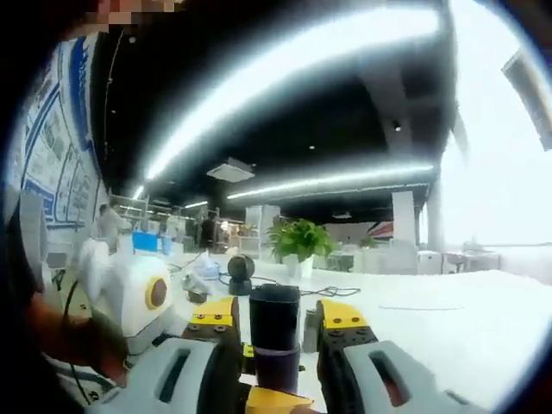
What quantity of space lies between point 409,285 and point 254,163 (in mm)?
3818

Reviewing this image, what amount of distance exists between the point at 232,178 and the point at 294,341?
4.654 m

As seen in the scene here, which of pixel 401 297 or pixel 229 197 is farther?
pixel 229 197

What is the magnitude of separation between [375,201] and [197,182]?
18.823 ft

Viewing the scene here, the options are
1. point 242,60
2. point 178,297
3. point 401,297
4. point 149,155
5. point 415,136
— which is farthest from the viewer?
point 149,155

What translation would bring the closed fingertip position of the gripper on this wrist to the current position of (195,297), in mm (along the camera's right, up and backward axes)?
(-259, -185, -296)

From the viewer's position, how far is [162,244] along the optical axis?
3.761 ft

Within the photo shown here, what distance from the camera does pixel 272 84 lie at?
1.898 m

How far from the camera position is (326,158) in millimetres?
3613

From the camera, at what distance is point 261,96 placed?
2098 mm

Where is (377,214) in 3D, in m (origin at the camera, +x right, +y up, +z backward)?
(3.089, -0.081, -5.513)

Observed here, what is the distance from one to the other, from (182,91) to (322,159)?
2.912 m

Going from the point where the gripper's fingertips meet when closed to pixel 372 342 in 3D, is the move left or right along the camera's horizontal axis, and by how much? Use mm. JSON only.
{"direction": "right", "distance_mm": 26}

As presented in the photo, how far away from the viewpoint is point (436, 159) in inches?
115.85

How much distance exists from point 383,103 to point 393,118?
404 mm

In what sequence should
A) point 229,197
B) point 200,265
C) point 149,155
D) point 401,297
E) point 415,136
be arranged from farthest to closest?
1. point 229,197
2. point 149,155
3. point 415,136
4. point 200,265
5. point 401,297

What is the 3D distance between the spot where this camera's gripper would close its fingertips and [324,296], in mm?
562

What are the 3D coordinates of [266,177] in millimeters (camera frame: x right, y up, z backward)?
(-470, 892, -4622)

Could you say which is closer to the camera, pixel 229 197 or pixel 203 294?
pixel 203 294

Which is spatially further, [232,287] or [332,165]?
[332,165]

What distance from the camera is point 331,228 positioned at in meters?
6.082

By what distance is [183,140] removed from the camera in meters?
2.859

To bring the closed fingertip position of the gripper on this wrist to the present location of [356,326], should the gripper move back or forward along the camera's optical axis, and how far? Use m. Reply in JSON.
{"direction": "back", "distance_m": 0.057}

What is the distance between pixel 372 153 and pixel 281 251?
3.215 metres

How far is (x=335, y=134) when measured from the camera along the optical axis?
9.251 ft

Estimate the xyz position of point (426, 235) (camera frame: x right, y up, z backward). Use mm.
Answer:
(4538, -767, -4491)

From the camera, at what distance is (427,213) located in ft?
15.001
